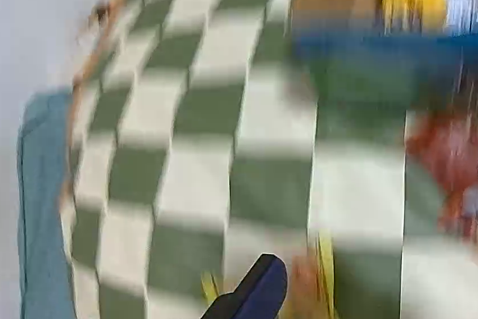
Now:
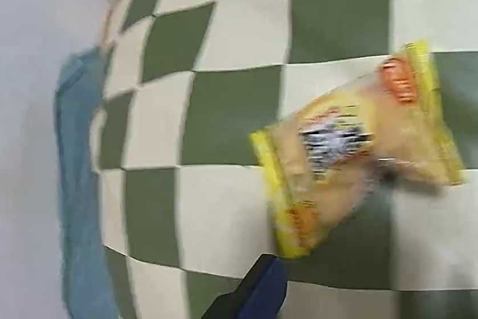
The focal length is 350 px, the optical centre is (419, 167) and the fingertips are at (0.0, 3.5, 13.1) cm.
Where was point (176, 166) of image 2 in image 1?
[144, 286]
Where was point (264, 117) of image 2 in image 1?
[210, 265]
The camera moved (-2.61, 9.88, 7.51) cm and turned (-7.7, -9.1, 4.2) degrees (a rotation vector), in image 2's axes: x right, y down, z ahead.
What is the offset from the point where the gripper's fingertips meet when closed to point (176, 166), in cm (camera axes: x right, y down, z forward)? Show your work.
Same point in image 1: (144, 286)
Lens distortion: too large to triangulate
Depth by eye ≈ 22.5 cm
Right of the camera ≈ -18.9 cm
Down from the camera ≈ -0.1 cm
From the fingertips = (right, down, depth) − fingertips = (-18.9, -0.1, 22.5) − (0.0, 3.5, 13.1) = (-18.9, -3.6, 9.4) cm
Between the fingers? no
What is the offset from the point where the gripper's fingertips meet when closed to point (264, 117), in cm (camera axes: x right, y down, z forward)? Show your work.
Same point in image 1: (210, 265)
Lens distortion: too large to triangulate
Depth by eye ≈ 22.3 cm
Right of the camera ≈ -10.7 cm
Down from the camera ≈ -3.5 cm
From the fingertips = (right, down, depth) − fingertips = (-10.7, -3.5, 22.3) − (0.0, 3.5, 13.1) = (-10.7, -7.0, 9.2) cm
Between the fingers? no
